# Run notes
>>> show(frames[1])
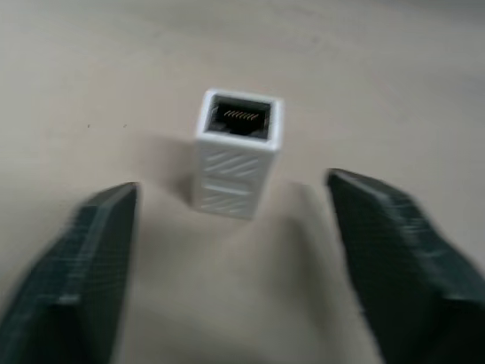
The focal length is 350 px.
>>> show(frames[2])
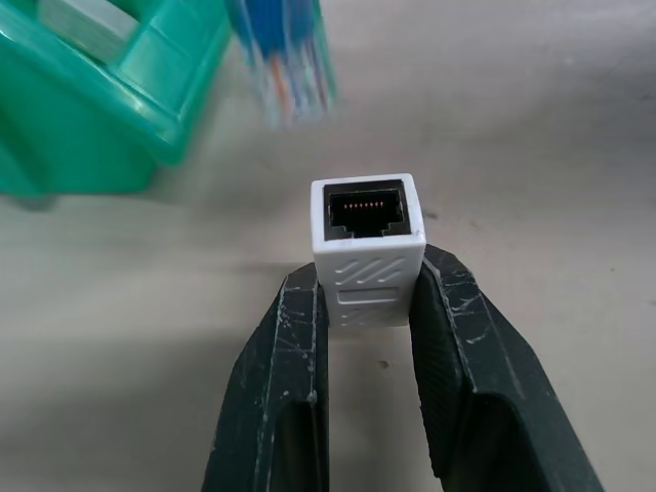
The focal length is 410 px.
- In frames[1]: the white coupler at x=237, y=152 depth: 0.084 metres
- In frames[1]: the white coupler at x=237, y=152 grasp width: 0.019 metres
